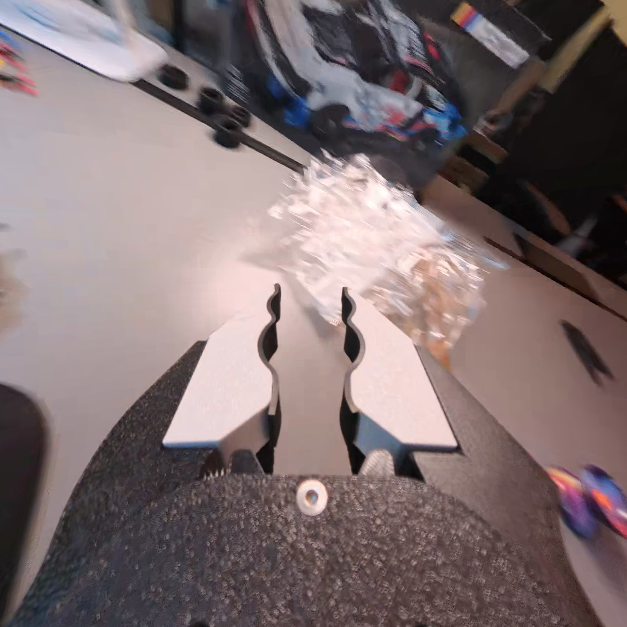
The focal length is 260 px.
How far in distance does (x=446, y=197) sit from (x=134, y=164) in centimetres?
55.9

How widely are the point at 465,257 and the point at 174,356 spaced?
1.095 feet

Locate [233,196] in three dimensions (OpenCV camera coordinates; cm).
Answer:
(-10.4, -15.2, 34.2)

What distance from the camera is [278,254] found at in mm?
323

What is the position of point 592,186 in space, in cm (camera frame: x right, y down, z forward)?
(91.0, -41.4, 85.8)

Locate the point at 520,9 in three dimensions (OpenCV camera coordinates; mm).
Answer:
(875, -1284, 1111)

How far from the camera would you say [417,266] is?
0.319 m

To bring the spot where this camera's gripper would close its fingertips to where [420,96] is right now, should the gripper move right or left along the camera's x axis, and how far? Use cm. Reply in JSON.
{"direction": "right", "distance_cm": 15.2}

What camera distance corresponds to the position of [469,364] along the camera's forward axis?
12.46 inches

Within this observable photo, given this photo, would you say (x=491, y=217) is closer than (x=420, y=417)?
No

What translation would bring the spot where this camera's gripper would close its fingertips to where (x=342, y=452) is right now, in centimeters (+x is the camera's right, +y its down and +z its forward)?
(2.6, 13.7, 8.0)

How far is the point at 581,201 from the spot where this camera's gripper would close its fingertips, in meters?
1.216

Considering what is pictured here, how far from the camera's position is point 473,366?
31.7cm

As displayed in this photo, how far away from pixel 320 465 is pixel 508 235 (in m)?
0.652

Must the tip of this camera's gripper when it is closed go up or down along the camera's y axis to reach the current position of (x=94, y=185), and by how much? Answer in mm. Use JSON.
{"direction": "up", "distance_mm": 115}

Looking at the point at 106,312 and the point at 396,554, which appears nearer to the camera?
the point at 396,554

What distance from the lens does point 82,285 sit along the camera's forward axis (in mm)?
216

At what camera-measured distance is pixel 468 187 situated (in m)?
1.639

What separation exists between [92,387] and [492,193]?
3.377 ft

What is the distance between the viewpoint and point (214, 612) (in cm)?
3.8

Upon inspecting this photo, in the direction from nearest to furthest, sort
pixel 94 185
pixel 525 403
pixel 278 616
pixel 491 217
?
pixel 278 616 < pixel 94 185 < pixel 525 403 < pixel 491 217

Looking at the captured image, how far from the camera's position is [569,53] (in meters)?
1.182

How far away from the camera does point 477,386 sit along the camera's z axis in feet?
0.988

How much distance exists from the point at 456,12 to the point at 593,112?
790mm

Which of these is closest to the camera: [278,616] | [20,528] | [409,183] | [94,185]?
[278,616]

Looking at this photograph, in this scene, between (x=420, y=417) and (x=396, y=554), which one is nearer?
(x=396, y=554)

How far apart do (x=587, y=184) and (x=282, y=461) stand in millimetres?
1240
